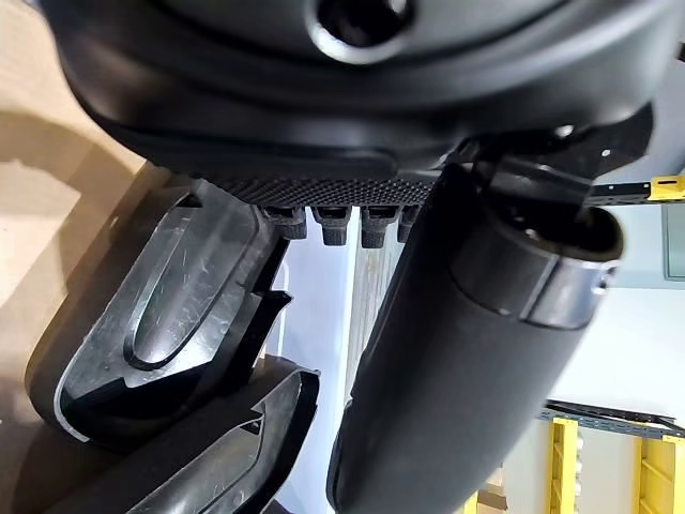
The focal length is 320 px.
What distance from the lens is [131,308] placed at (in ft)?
0.689

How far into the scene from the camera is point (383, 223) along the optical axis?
148 mm

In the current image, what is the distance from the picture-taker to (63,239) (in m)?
0.188

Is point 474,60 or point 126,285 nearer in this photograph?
point 474,60

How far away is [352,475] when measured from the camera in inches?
3.33

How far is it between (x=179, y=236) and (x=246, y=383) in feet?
0.437

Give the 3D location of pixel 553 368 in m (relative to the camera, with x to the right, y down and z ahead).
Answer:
(0.037, 0.019, 0.062)

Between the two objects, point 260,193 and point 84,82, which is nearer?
point 84,82

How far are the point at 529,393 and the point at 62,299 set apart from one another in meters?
0.246

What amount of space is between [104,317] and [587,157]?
0.802 feet

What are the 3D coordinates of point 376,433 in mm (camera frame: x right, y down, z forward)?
(4, 38, 76)

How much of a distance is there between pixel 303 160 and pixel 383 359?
0.146ft

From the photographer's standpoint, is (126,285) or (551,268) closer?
(551,268)

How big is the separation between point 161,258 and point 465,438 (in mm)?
226

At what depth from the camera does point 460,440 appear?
0.233ft

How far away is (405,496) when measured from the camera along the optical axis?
8.1cm

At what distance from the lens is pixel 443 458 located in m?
0.074

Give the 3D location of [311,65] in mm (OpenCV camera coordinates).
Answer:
(-7, -28, 44)

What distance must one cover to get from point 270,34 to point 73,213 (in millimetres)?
216

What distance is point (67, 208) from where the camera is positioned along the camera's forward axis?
0.187 m

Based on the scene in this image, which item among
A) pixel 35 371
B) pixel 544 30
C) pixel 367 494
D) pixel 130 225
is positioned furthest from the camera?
pixel 130 225

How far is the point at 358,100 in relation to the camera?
4.7 cm

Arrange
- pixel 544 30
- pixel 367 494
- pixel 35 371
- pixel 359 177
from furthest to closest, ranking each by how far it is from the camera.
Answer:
1. pixel 35 371
2. pixel 367 494
3. pixel 359 177
4. pixel 544 30
